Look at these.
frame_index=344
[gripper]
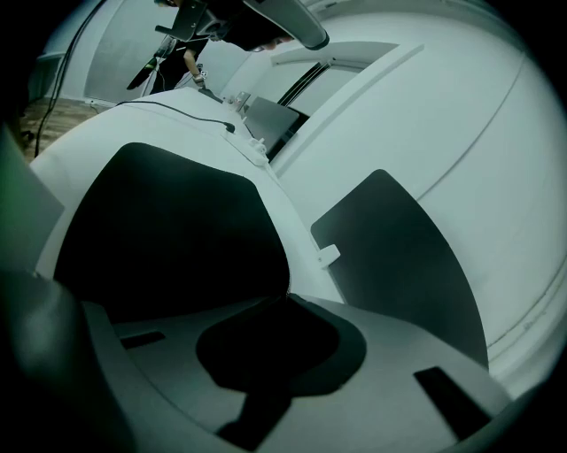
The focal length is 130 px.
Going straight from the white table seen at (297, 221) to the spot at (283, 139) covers 21.0 inches.
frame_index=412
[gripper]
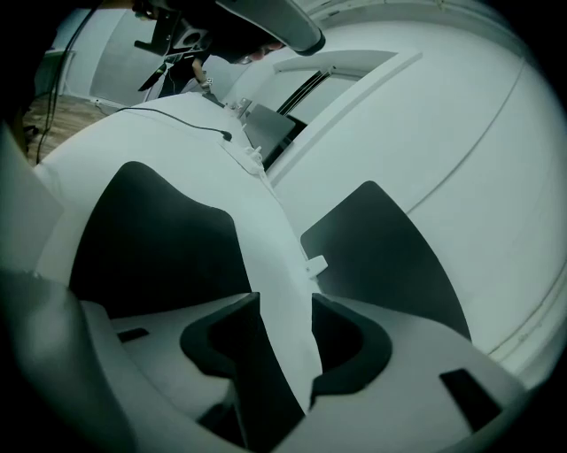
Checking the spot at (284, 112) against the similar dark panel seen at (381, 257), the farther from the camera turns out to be the spot at (284, 112).
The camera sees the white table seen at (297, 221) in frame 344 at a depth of 15.5 inches.
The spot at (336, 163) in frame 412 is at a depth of 21.1 inches.
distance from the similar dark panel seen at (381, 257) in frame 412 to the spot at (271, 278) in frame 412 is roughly 8.7 inches
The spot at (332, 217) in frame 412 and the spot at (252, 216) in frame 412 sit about 7.8 inches from each other.
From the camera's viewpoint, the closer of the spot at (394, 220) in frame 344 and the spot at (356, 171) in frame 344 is the spot at (394, 220) in frame 344.
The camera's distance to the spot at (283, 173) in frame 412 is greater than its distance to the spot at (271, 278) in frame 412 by 18.7 inches.
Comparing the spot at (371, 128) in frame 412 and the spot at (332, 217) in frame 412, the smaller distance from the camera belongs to the spot at (332, 217) in frame 412.
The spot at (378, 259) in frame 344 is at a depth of 9.8 inches.
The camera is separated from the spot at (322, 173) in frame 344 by 22.0 inches.
